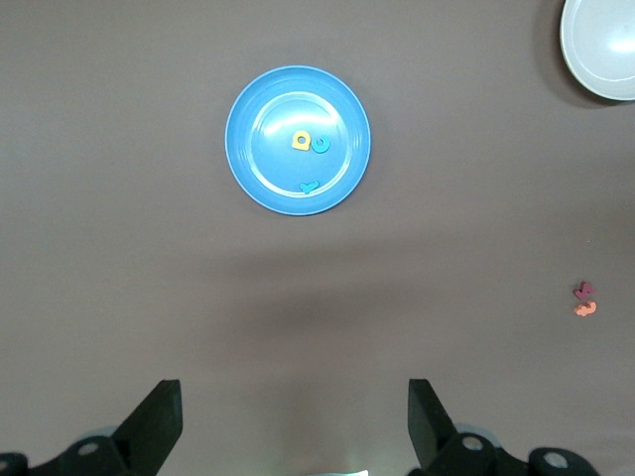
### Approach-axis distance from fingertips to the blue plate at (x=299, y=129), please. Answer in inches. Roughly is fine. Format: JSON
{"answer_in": 15}

